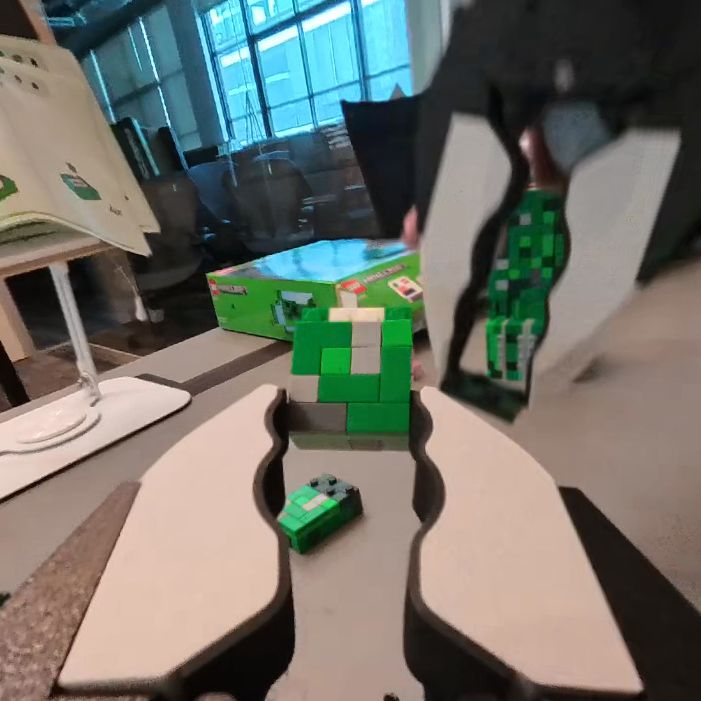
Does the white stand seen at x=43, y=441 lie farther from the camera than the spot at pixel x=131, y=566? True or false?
true
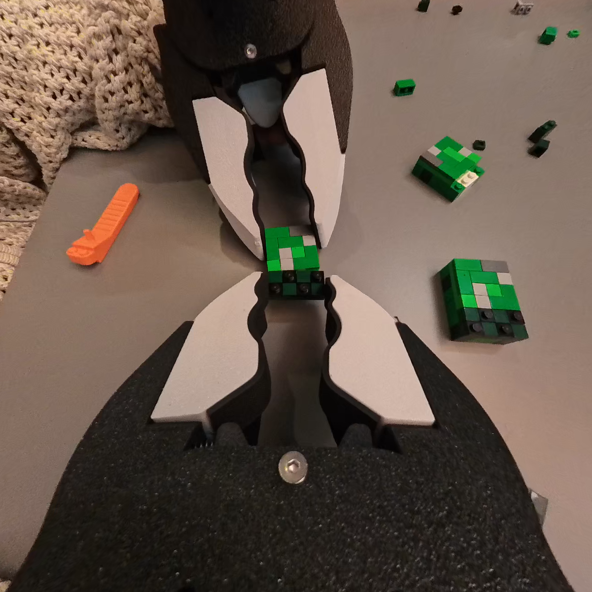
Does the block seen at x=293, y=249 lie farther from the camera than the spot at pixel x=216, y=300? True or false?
true
